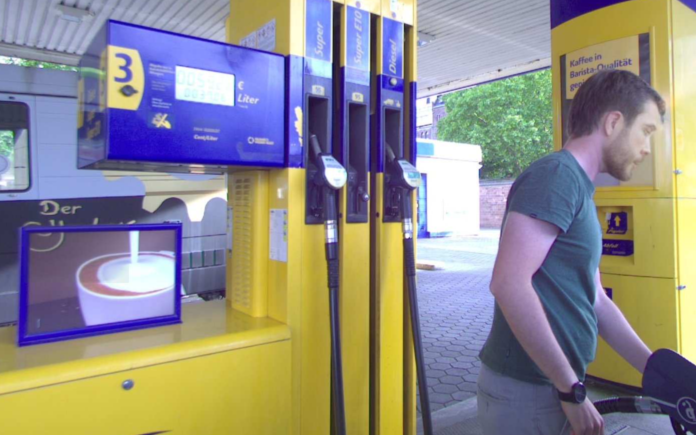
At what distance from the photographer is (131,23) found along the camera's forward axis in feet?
4.43

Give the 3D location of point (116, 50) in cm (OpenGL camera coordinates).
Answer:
(-59, 42, -130)

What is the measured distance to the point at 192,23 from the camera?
1258mm

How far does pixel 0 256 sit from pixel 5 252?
0.20 ft

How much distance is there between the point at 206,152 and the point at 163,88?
0.94 ft

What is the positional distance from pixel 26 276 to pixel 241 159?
13.0 ft

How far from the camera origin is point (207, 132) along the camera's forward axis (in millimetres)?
1500

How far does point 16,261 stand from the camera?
4523 millimetres

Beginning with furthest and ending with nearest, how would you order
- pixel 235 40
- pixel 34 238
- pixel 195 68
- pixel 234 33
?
pixel 34 238
pixel 235 40
pixel 234 33
pixel 195 68

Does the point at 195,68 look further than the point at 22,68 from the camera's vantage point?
No

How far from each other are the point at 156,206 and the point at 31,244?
1045mm

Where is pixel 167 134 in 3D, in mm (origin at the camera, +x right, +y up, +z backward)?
(-434, 195, -1228)

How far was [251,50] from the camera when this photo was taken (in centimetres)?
135

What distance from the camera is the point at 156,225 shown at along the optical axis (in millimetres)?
5153

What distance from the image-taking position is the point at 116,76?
1.33m

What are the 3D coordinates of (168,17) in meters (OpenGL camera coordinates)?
(-0.45, 0.49, -1.26)

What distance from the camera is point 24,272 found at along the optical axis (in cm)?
457

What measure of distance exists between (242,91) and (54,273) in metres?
4.11

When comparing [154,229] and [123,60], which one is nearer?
[123,60]

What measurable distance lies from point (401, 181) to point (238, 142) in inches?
24.0

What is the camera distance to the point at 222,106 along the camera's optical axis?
1296 millimetres

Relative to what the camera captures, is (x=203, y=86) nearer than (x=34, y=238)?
Yes

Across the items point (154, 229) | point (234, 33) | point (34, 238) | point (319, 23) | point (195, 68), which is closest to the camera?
point (195, 68)
